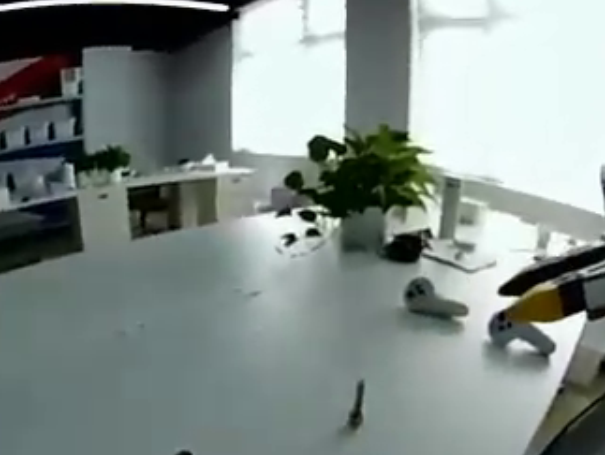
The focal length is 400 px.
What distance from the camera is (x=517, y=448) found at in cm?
36.4

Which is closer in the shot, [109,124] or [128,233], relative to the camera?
[128,233]

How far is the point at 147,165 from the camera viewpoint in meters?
5.476

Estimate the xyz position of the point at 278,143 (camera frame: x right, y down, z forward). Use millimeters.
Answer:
(-244, -904, 4176)

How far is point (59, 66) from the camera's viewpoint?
15.115ft

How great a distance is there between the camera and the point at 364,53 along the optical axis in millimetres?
2961

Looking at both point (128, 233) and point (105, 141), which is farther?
point (105, 141)

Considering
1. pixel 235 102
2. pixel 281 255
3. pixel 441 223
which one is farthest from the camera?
pixel 235 102

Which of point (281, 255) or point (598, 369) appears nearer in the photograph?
point (281, 255)

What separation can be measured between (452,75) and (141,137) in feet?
14.387

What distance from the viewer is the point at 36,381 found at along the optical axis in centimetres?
44.8

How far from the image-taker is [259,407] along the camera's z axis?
438mm

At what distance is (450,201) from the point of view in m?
1.294

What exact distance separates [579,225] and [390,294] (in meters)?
1.946

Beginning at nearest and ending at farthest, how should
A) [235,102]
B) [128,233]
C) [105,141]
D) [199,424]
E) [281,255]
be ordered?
[199,424] → [281,255] → [128,233] → [235,102] → [105,141]

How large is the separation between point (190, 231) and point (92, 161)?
2.455 meters

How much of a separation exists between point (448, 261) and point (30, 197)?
286.5 cm

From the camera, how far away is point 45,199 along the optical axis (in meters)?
2.526

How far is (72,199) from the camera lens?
2.816m

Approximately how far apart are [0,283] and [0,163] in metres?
4.544

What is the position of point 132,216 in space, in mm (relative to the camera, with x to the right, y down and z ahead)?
(-1852, -182, 4105)

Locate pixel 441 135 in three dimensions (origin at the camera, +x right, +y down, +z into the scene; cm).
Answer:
(98.1, -68.7, 268.4)

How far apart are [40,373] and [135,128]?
5505 millimetres
